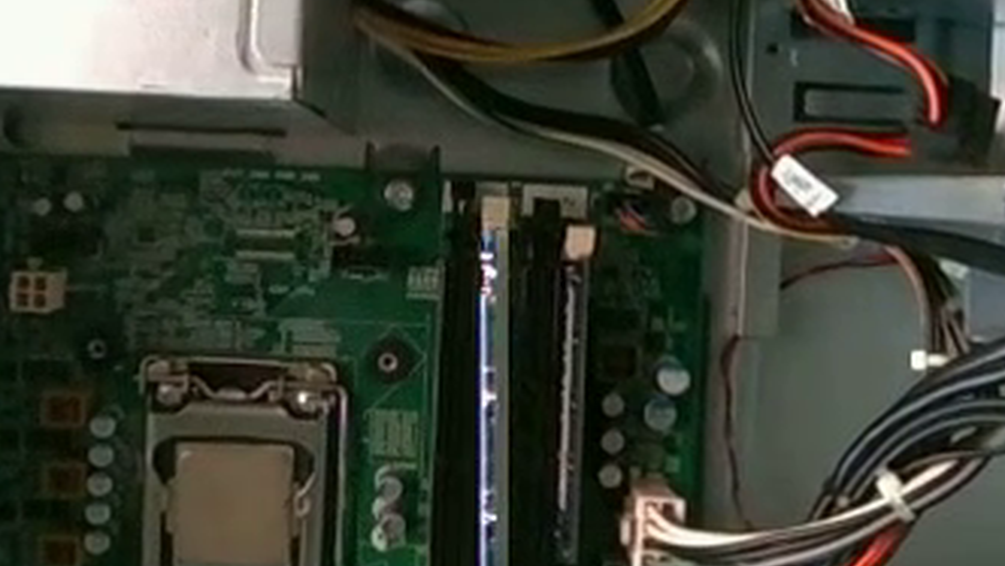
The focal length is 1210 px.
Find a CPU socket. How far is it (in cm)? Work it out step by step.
Position in the image: (234, 428)
Opposite edges: (146, 490), (328, 490)
Size in the image = 328 - 146 = 182 px
Actual size ≈ 4.6 cm
Distance from the camera = focal length · actual size / size in the image = 1210 · 4.6 / 182 = 30.6 cm
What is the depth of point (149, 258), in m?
0.310
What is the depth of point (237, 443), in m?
0.304
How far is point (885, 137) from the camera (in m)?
0.252
